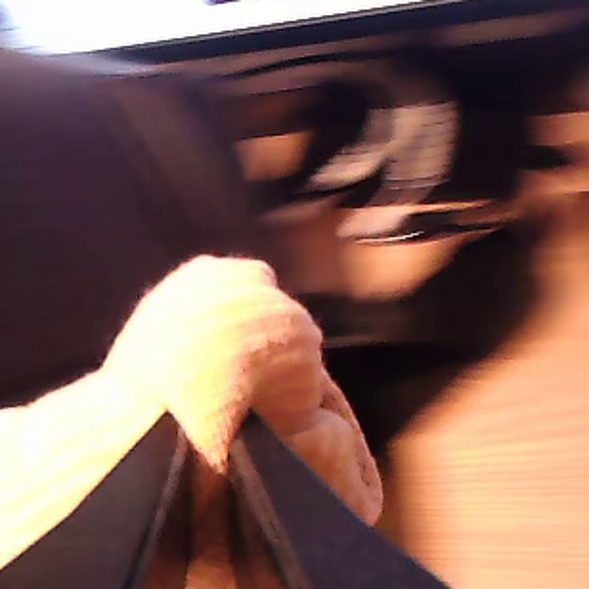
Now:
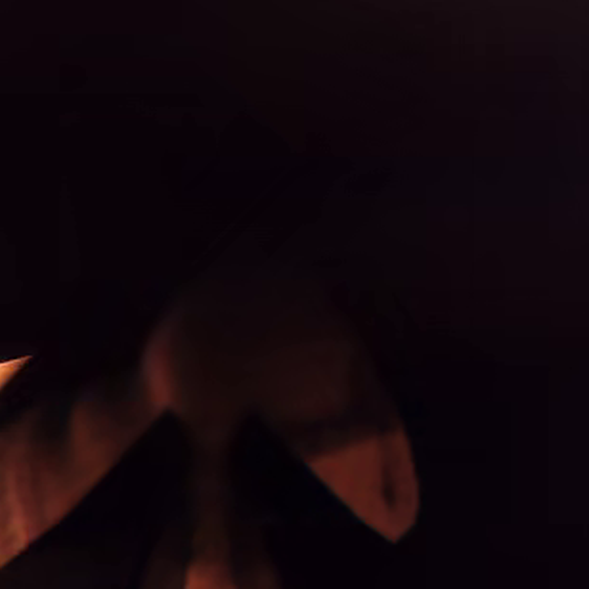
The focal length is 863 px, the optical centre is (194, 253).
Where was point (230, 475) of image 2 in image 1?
on the gripper
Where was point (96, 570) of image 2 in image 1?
on the gripper
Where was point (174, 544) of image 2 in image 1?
on the gripper
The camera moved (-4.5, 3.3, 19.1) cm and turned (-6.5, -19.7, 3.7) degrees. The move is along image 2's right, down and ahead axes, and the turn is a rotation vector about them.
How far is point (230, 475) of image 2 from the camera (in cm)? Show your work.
Same point in image 1: it moves with the camera, so can't triangulate
Depth by eye: about 11.3 cm
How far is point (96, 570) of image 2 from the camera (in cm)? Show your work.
Same point in image 1: it moves with the camera, so can't triangulate
Depth by eye: about 8.4 cm
